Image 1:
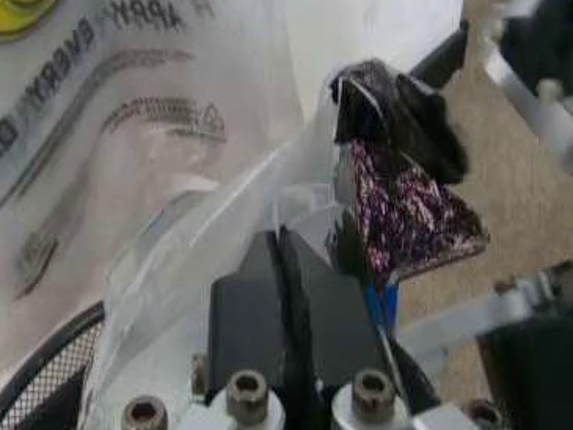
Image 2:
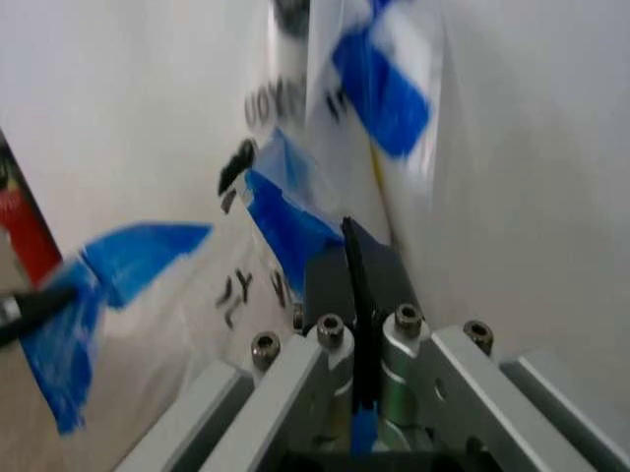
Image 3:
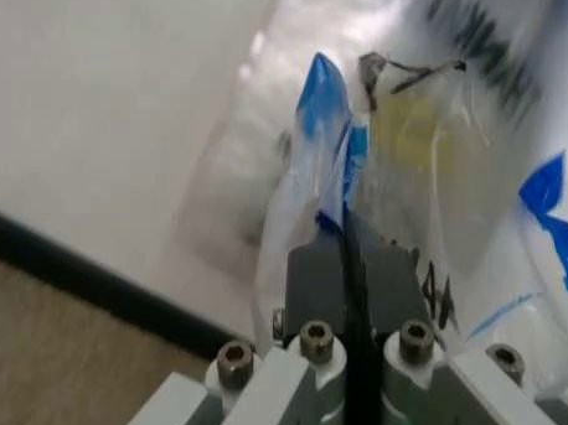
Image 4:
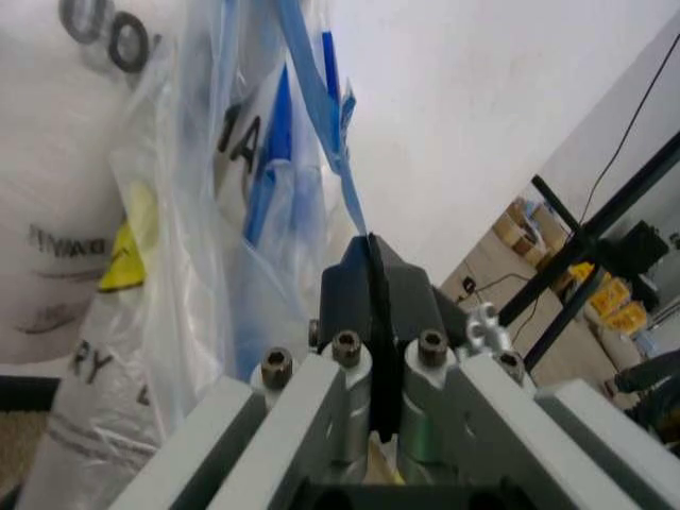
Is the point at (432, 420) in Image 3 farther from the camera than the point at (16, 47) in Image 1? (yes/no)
No
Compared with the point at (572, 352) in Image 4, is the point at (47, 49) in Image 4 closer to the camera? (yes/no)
Yes
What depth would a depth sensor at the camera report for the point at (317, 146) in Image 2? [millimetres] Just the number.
280
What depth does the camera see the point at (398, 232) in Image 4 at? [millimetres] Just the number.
539
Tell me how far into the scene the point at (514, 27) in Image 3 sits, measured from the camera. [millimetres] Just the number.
330
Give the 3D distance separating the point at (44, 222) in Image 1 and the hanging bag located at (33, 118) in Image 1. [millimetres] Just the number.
55
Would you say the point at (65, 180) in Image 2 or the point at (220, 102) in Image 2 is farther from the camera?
point at (65, 180) in Image 2
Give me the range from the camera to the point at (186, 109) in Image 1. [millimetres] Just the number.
387
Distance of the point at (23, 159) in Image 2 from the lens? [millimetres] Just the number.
725
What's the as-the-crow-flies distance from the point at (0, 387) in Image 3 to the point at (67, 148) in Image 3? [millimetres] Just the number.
190
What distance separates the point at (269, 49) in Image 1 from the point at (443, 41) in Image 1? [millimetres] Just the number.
443
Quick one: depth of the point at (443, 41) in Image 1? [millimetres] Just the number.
716
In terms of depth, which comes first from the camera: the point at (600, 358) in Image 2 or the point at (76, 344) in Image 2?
point at (76, 344) in Image 2
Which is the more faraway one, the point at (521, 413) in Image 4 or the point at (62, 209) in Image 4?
point at (62, 209) in Image 4
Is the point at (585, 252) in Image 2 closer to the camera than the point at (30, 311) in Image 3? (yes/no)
Yes
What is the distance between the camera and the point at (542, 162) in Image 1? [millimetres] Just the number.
653
